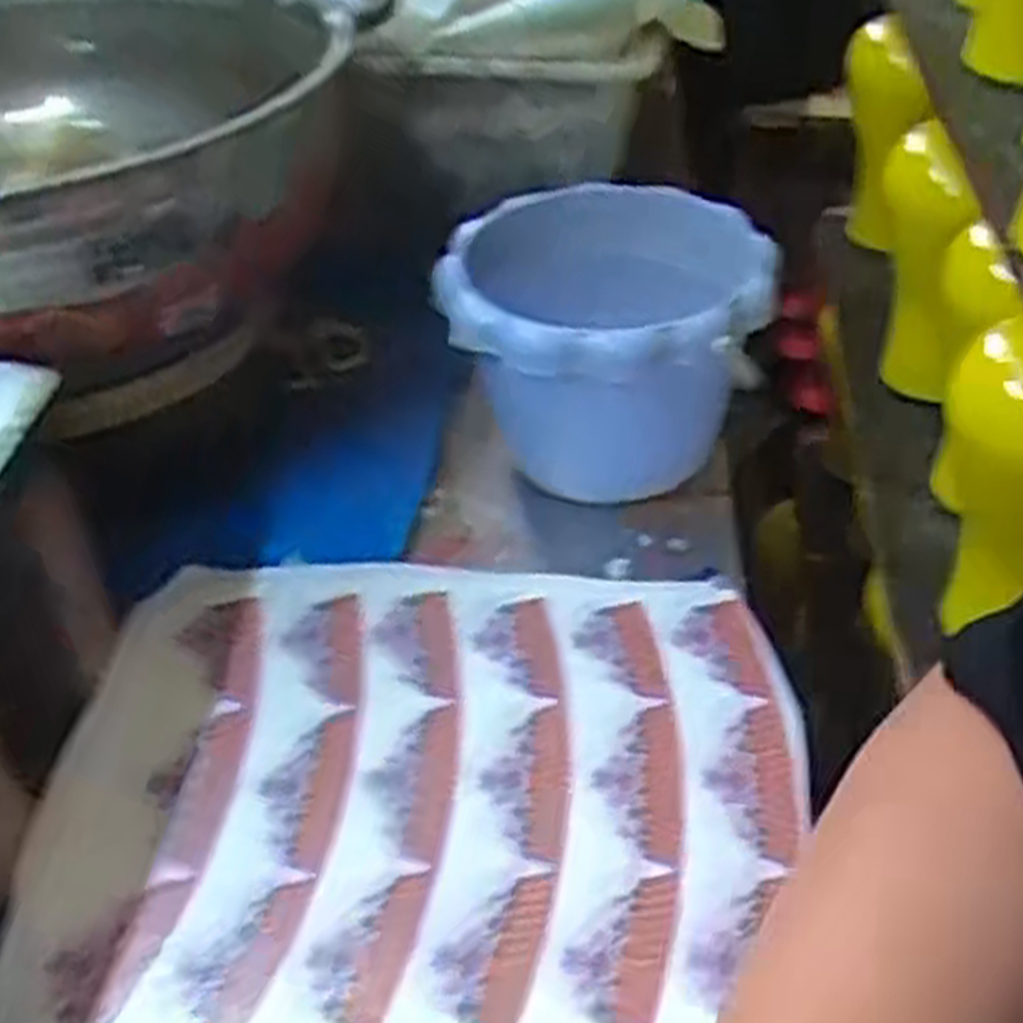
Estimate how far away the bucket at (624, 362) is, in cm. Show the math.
Edges: (431, 297), (777, 297)
Physical span ≈ 17.6 cm
Span in the image = 777 - 431 = 346 px
Focal length ≈ 1260 px
Depth = focal length * physical span / span in the image = 1260 * 17.6 / 346 = 64.1 cm
